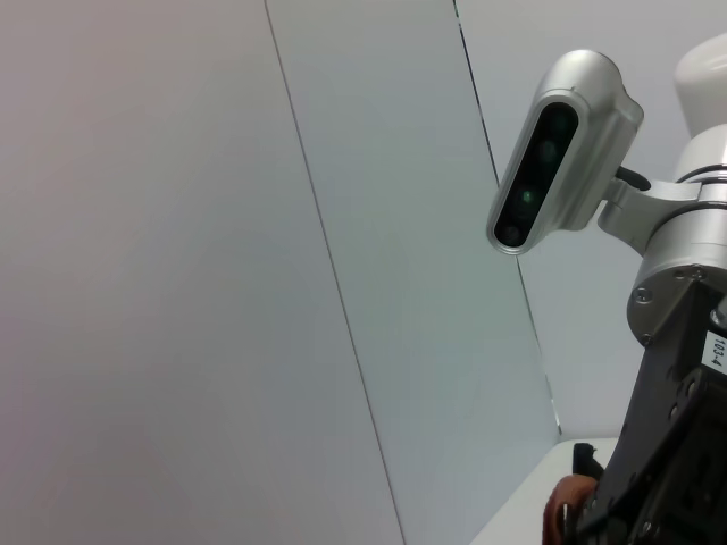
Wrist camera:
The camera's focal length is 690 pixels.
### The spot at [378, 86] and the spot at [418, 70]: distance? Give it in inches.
Approximately 3.7 in.

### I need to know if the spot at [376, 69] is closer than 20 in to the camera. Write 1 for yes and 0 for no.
0

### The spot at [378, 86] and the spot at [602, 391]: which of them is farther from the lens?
The spot at [602, 391].

